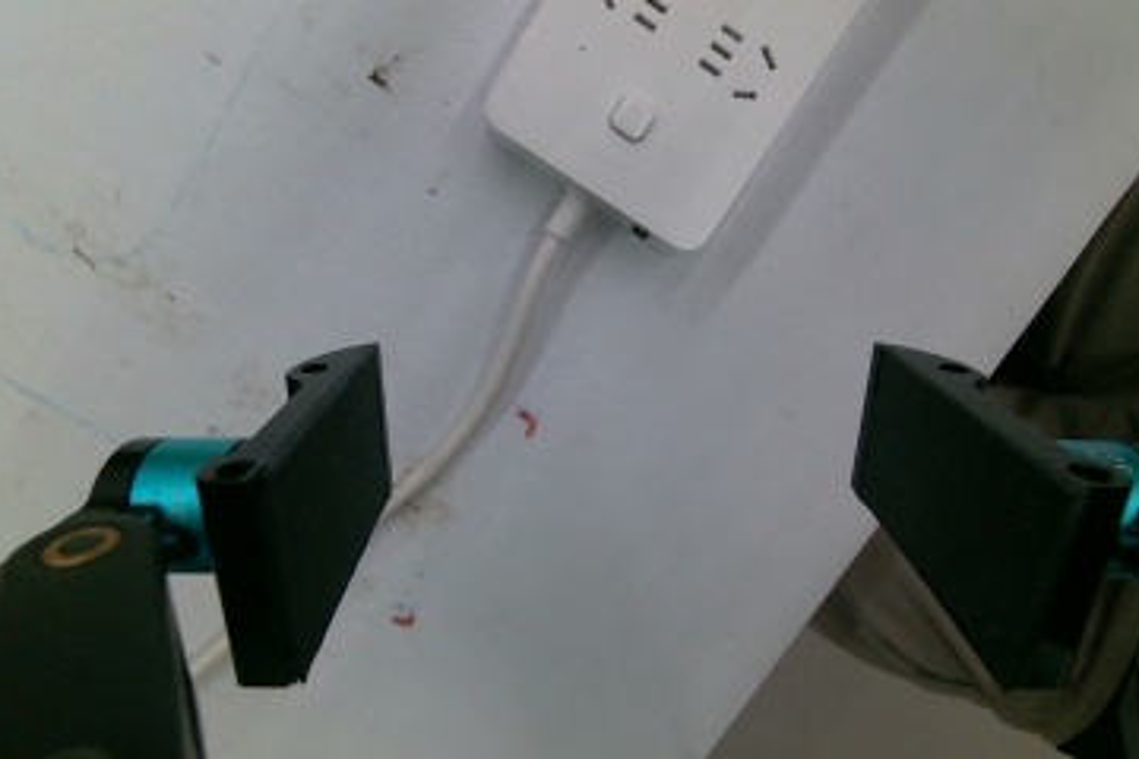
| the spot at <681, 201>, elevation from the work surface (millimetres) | 29 |
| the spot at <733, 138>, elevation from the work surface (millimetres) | 29 |
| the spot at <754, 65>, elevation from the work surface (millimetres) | 29 |
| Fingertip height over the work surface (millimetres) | 150 |
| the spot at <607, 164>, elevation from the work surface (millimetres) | 30 |
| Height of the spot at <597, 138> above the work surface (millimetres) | 30 |
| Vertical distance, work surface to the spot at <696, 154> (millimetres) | 29 |
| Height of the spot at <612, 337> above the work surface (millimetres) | 0 |
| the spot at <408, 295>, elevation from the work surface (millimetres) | 0 |
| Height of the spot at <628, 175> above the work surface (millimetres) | 30 |
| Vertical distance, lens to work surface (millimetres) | 260 |
